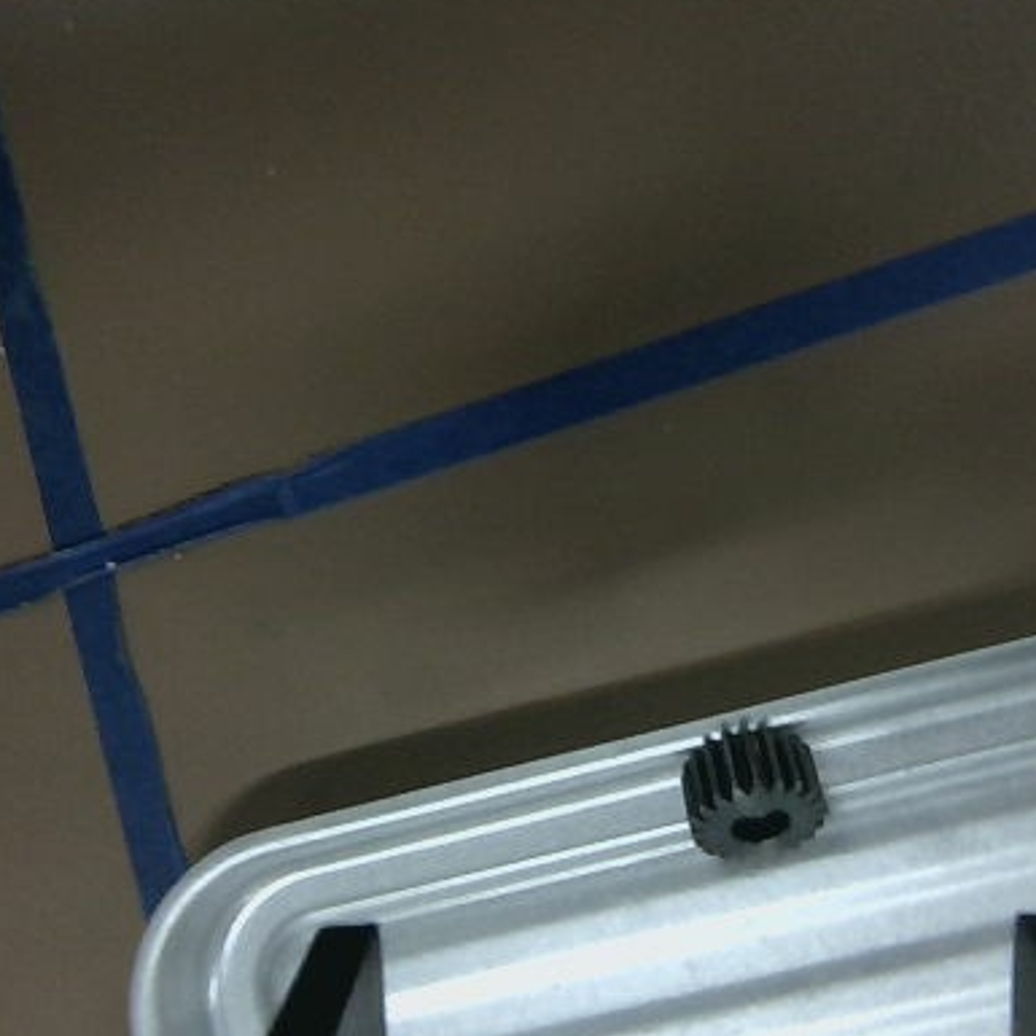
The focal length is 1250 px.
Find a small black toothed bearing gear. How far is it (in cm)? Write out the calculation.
Position in the image: (752, 787)
Endpoints: (687, 803), (815, 771)
Span in pixels = √((815 - 687)² + (803 - 771)²) = 132 px
Physical span ≈ 2.1 cm
Distance = focal length · physical span / span in pixels = 1250 · 2.1 / 132 = 19.9 cm
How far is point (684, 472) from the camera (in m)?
0.218
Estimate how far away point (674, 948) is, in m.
0.205
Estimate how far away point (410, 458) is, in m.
0.225
